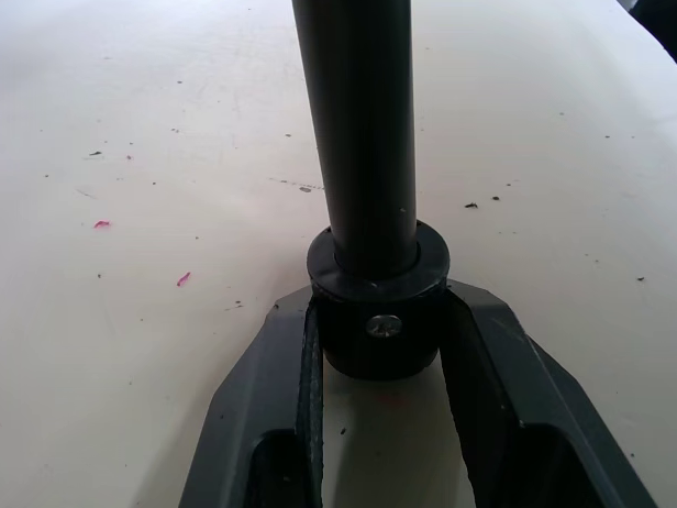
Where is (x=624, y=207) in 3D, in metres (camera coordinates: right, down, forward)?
(0.089, -0.015, 0.134)

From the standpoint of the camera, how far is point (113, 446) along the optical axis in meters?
0.086

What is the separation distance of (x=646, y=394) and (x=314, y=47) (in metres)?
0.094

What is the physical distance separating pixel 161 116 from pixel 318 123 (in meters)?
0.144

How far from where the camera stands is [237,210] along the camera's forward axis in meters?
0.137

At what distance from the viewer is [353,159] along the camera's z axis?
2.68 inches

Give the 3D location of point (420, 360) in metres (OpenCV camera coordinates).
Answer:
(0.017, 0.022, 0.088)

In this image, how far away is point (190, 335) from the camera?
0.105m

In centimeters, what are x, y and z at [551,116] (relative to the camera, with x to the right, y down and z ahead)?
(8.7, -5.6, 17.5)

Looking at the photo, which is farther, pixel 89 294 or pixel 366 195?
pixel 89 294

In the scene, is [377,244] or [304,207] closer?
[377,244]

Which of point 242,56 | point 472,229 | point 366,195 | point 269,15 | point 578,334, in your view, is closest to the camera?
point 366,195

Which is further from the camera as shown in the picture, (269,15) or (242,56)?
(269,15)

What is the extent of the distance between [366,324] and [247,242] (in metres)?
0.059

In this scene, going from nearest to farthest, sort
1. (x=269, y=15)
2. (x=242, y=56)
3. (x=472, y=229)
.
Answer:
(x=472, y=229) → (x=242, y=56) → (x=269, y=15)

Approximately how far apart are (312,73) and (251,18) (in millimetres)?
255

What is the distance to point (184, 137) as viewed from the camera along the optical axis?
171mm

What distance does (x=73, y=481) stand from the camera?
82mm

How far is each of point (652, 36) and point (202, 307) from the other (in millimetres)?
280

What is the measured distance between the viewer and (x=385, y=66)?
0.200 ft

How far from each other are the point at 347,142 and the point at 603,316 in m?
0.080

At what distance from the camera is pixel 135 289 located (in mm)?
117

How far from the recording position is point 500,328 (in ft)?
0.233
